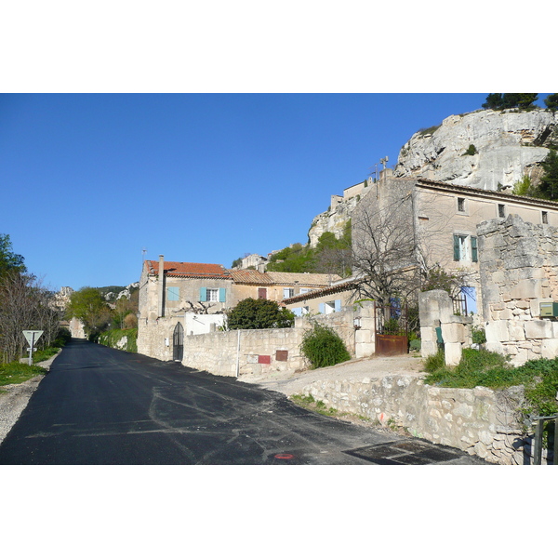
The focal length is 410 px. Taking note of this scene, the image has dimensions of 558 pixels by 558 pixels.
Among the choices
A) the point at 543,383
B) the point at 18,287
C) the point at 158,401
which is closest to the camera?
the point at 543,383

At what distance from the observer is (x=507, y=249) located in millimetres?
7422

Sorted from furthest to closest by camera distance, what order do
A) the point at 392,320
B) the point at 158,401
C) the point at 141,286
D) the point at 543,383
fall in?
1. the point at 141,286
2. the point at 392,320
3. the point at 158,401
4. the point at 543,383

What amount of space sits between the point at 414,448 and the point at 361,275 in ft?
47.4

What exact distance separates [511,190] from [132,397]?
4737 cm

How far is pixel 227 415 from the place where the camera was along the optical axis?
8.72 m

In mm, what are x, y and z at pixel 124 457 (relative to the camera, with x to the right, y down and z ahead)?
(-2156, 2480, 5680)

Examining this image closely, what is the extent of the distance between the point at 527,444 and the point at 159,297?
3268cm

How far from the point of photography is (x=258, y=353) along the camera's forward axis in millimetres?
15969

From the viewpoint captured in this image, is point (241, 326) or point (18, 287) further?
point (18, 287)

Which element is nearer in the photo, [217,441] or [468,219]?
[217,441]

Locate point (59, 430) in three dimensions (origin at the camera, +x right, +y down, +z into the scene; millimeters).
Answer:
(-4042, 2777, 7496)

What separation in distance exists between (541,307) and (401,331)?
23.7ft

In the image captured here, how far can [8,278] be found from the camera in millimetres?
31594

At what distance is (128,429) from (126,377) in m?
10.7

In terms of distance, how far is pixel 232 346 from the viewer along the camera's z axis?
54.2ft

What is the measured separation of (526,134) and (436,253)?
132 ft

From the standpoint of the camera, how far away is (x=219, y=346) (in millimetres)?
17750

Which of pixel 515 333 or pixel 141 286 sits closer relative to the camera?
pixel 515 333

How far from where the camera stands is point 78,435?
23.0 ft

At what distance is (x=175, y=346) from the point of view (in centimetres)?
2712

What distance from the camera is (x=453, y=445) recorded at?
5.94 meters

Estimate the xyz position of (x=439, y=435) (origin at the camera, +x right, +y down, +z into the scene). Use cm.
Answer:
(244, 239, 621)
